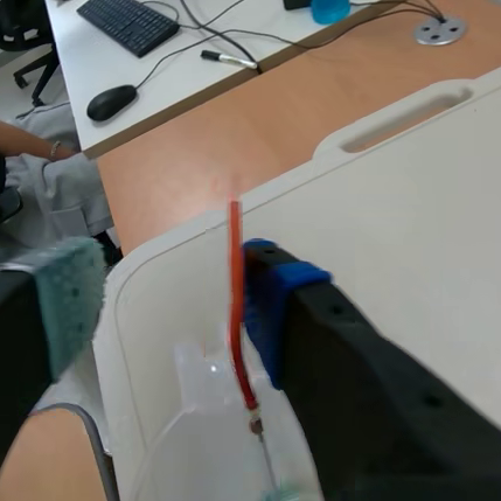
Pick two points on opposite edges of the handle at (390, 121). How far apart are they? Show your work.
Real size ≈ 13.0 cm
Edges: (316, 158), (473, 81)
Apparent size = √((473 − 316)² + (158 − 81)²) = 175 px
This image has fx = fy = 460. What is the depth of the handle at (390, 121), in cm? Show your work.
Depth = focal length × real size / apparent size = 460 × 13.0 / 175 = 34.2 cm
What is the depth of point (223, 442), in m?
0.247
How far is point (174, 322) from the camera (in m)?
0.299
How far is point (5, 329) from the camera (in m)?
0.077
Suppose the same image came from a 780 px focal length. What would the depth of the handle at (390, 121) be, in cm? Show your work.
Depth = focal length × real size / apparent size = 780 × 13.0 / 175 = 57.9 cm
